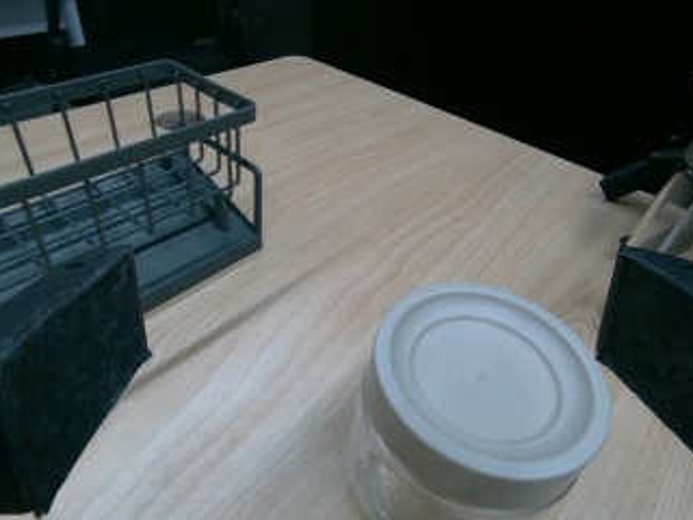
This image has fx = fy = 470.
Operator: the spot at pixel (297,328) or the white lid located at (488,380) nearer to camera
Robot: white lid located at (488,380)
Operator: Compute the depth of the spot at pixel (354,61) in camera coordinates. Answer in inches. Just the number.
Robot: 51.5
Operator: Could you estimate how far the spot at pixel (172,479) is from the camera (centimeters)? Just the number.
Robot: 20.1
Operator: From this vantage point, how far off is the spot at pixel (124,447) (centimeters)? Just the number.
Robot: 20.9
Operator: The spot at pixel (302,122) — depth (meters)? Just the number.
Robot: 0.487
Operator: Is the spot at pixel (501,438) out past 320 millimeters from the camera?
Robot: no
